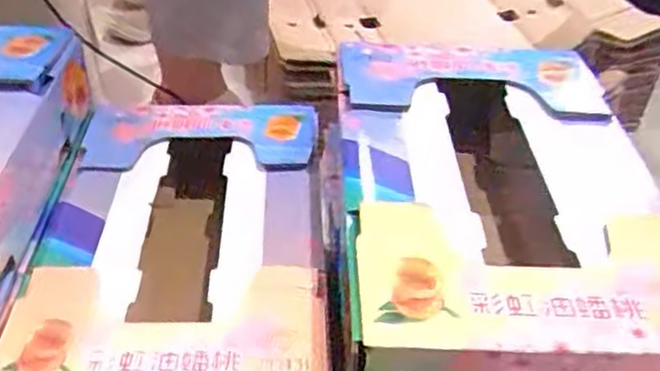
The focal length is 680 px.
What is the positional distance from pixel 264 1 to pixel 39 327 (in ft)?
1.44

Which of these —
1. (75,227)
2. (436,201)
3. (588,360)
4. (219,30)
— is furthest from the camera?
(219,30)

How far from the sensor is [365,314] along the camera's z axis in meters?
0.43

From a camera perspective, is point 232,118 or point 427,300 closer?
point 427,300

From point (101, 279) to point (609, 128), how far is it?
0.47m

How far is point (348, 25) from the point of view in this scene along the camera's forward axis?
46.41 inches

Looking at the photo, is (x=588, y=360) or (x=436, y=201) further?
(x=436, y=201)

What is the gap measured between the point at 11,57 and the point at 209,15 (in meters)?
0.24

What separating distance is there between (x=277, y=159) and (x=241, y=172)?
43 mm

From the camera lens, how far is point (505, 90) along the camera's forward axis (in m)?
0.67

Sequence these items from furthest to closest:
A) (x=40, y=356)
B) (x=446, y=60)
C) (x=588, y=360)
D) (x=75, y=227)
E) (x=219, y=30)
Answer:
(x=219, y=30) → (x=446, y=60) → (x=75, y=227) → (x=40, y=356) → (x=588, y=360)

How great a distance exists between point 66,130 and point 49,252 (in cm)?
16.0

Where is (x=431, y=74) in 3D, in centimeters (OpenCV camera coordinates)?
(10.2, -11.2, 69.3)

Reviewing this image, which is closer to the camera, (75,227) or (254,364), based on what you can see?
(254,364)

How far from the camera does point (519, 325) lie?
426mm

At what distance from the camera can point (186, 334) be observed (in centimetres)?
52.5

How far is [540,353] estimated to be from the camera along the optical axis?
412 mm

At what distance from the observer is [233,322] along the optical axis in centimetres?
53.9

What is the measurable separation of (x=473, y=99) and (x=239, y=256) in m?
0.28

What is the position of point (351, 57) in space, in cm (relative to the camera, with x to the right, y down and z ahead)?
(2.2, -13.0, 70.2)

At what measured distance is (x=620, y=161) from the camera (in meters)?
0.65

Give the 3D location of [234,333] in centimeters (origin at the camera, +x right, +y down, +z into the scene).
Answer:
(-7.6, 11.7, 52.9)

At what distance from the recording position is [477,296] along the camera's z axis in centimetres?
43.9
